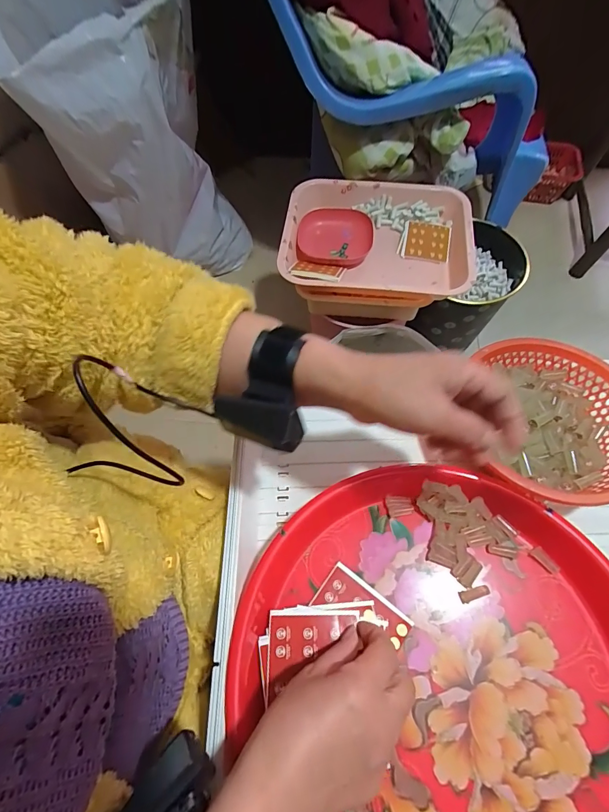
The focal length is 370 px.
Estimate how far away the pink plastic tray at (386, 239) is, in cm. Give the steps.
Edge pixels: (282, 230), (474, 249)
True size ≈ 35.6 cm
Size in pixels = √((474 - 282)² + (249 - 230)²) = 193 px
Depth = focal length · true size / size in pixels = 370 · 35.6 / 193 = 68.2 cm
